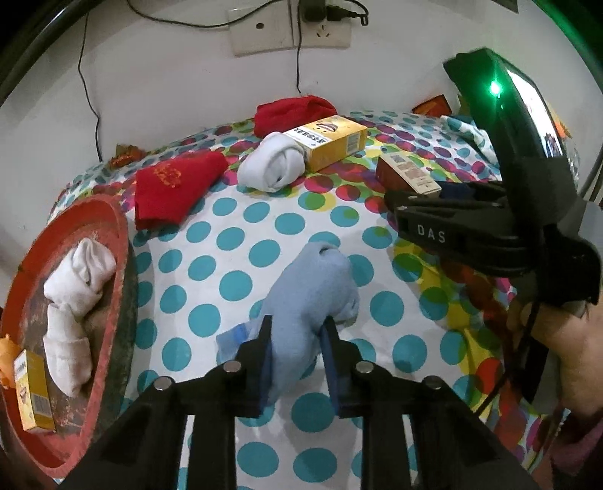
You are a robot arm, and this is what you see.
What's farther from the viewpoint: pixel (276, 98) or the light blue sock at (313, 290)? -> pixel (276, 98)
When you look at this picture and think about how far things are from the camera, which would you say is nearer, pixel (296, 306) or pixel (222, 342)? -> pixel (296, 306)
Measure the straight-line distance from the light blue sock at (313, 290) to pixel (296, 306). Report lengths in millimeters. Just the number. -> 11
Which of pixel (267, 91) and pixel (441, 271) is at the greater distance from the camera? -> pixel (267, 91)
does pixel (174, 128) sit closer to the lens than pixel (390, 272) does
(yes/no) -> No.
What's the length of the vector from pixel (441, 271) to pixel (390, 272) in millimeters? Just the number. -> 43
Determine the distance from pixel (267, 91) to pixel (174, 128). Report lengths in millimeters. Just the number. -> 159
